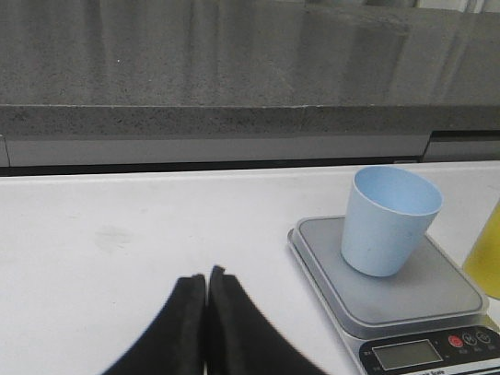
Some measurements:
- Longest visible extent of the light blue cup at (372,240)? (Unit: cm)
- 10.0 cm.
